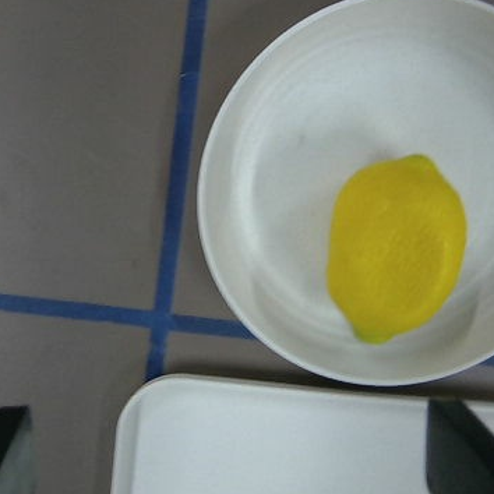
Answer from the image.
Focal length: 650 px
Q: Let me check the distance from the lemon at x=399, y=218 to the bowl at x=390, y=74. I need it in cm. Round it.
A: 8
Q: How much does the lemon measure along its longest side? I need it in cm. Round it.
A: 8
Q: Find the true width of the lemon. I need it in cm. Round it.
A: 6
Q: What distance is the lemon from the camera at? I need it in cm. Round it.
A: 29
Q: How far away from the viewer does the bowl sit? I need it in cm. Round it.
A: 33
